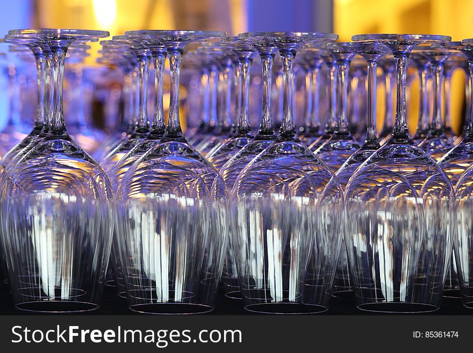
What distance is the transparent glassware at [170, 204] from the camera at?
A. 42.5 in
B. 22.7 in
A
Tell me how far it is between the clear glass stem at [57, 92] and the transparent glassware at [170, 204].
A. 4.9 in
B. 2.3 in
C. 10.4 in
A
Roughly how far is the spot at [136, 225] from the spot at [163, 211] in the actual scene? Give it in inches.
0.9 in
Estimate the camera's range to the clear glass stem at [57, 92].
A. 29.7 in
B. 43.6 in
B
